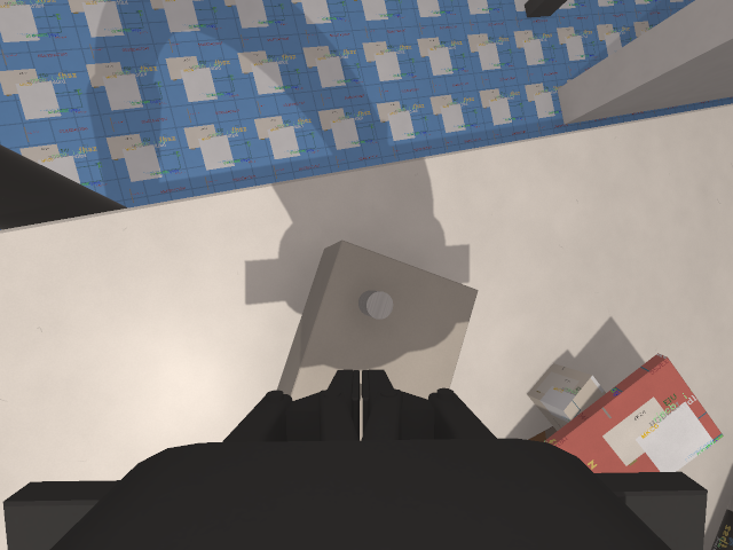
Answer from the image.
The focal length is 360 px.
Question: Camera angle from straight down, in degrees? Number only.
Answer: 15

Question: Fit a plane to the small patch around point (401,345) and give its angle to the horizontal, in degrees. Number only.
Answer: 0

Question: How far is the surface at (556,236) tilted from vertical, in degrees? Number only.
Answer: 90

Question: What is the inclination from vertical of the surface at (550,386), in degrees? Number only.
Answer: 0

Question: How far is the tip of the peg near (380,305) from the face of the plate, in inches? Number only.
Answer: 0.6

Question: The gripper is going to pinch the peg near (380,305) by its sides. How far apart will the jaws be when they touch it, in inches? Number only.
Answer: 0.5

